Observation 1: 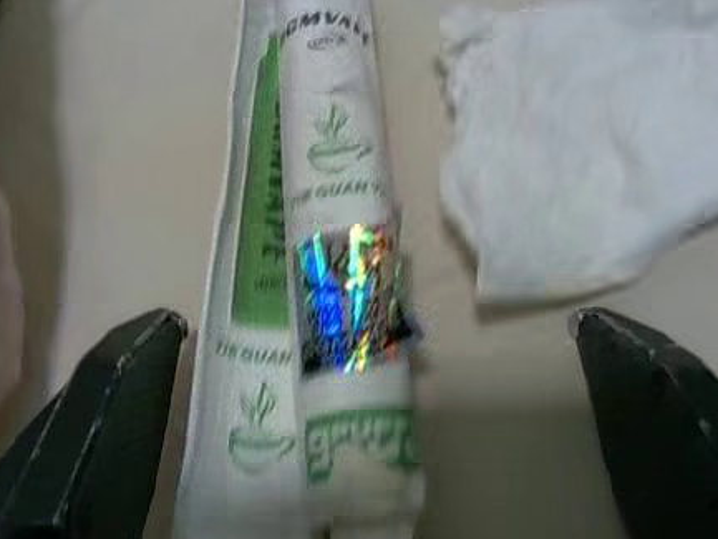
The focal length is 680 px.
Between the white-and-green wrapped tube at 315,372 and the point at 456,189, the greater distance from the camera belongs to the point at 456,189.
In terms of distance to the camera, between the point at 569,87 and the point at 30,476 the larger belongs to the point at 569,87.
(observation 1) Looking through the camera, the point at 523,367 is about 11.4 centimetres away.
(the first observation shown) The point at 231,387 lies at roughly 10.5 centimetres from the camera.
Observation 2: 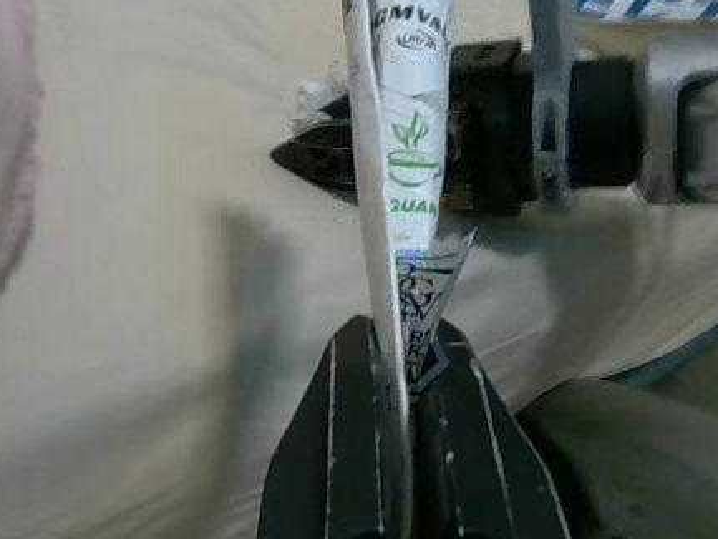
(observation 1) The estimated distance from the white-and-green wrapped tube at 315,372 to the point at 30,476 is 4.0 centimetres.
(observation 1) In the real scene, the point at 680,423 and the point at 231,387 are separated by 6.2 centimetres, point to point.
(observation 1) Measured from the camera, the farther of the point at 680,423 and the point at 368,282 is the point at 368,282.
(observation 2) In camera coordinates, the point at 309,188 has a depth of 20.7 centimetres.
